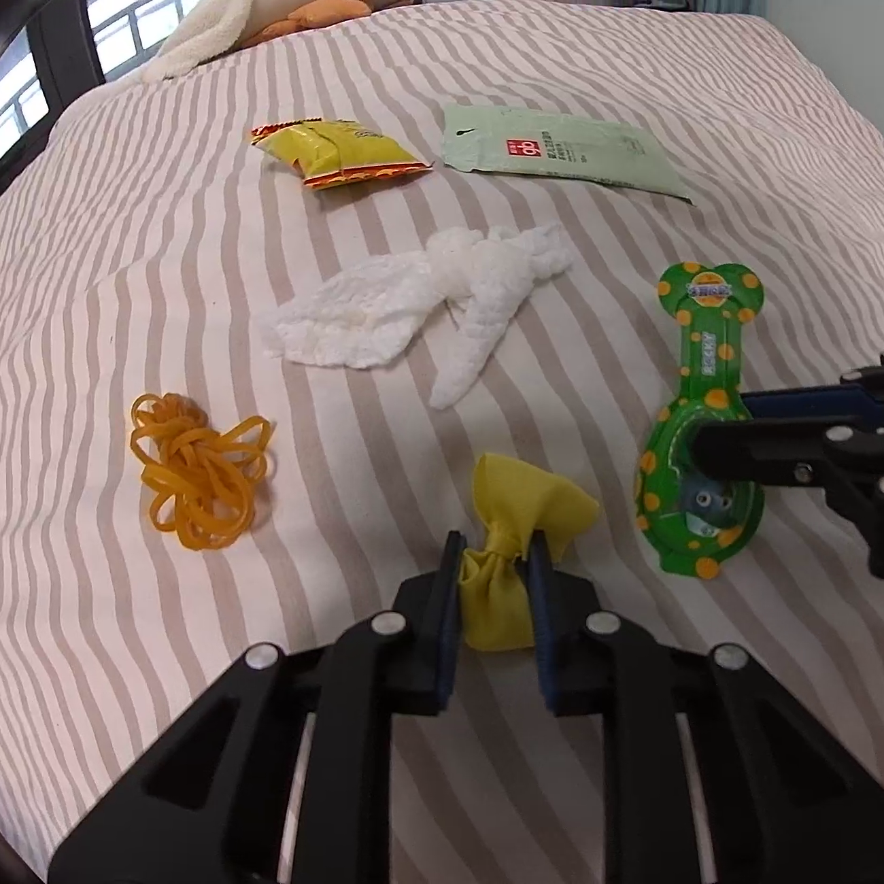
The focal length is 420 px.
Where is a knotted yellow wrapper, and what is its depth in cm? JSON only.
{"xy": [519, 498], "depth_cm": 11.3}
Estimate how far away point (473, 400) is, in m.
0.136
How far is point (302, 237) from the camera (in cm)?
15.4
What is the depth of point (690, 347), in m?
0.118
